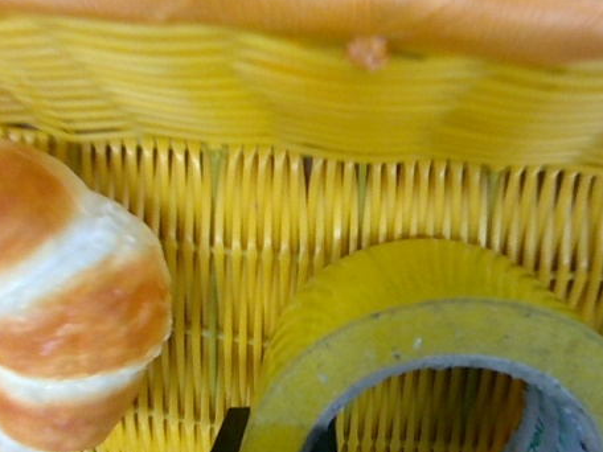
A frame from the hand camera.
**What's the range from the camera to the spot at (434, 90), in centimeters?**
About 11.8 cm.

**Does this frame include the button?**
No.

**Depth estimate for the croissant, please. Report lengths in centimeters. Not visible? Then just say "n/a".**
About 12.7 cm.

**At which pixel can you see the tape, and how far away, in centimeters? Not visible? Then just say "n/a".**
(451, 340), 11.3 cm

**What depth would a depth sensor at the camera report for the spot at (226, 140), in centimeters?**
About 15.9 cm.

